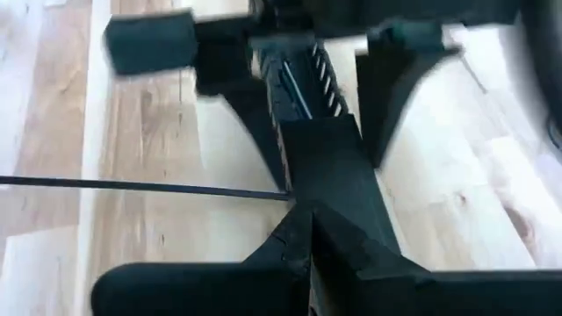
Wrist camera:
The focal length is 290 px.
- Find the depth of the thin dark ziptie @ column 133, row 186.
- 20.8 centimetres
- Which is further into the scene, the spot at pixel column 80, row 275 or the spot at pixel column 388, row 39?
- The spot at pixel column 80, row 275
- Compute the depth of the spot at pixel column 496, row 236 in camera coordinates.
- 20.8 centimetres
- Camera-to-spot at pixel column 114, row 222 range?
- 19.7 centimetres
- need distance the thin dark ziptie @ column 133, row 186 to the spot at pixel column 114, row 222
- 2.8 centimetres
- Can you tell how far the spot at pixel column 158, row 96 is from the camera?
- 24.4 centimetres
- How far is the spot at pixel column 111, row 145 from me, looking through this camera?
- 22.2 centimetres
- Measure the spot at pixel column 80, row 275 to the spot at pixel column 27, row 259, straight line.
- 3.7 centimetres
